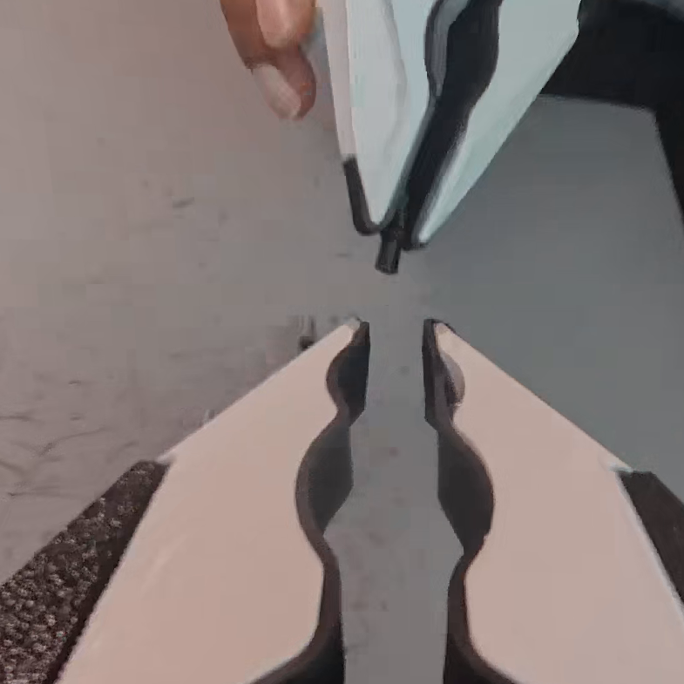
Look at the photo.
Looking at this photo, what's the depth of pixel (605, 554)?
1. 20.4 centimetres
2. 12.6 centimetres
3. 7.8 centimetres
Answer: 3
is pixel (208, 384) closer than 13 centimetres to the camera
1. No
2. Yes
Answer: 1
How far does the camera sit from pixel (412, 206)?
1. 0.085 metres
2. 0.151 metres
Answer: 2
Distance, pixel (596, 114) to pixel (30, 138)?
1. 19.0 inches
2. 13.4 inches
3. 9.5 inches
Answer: 3
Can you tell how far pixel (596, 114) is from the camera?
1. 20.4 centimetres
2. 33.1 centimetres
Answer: 2
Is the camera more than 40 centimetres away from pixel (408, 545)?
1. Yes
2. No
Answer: 2
